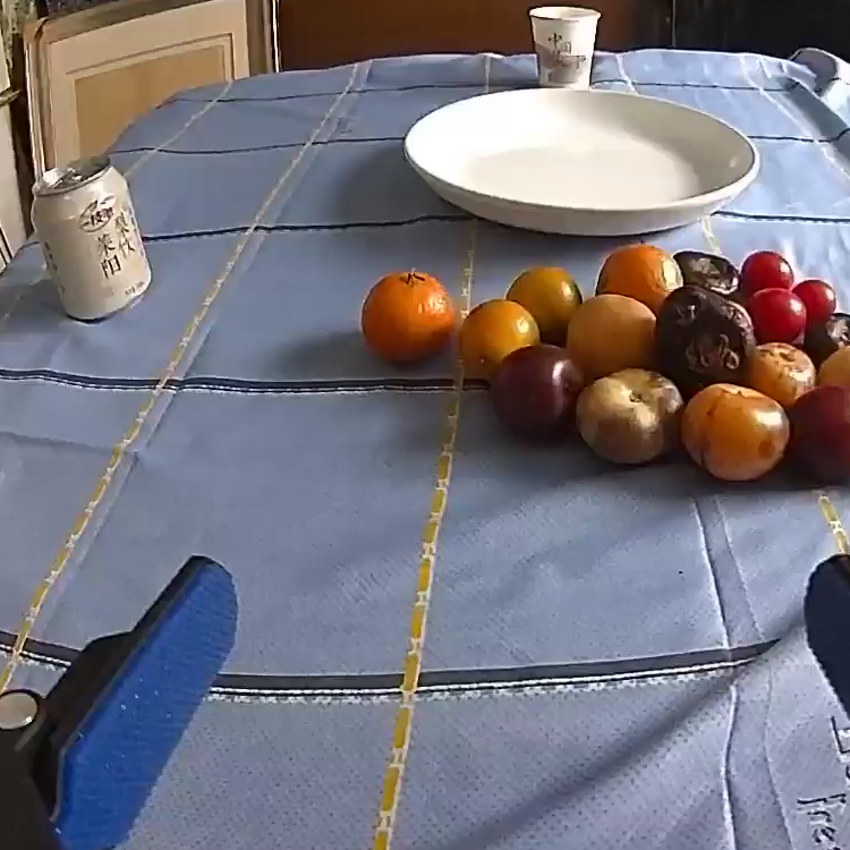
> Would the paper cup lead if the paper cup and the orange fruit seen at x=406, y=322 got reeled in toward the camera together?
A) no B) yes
A)
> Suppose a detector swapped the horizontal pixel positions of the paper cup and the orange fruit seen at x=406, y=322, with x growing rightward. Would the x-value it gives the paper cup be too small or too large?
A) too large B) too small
B)
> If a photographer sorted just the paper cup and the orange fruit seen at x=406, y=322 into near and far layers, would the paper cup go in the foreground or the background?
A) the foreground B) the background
B)
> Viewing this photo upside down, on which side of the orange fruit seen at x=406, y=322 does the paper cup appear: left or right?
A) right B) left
B)
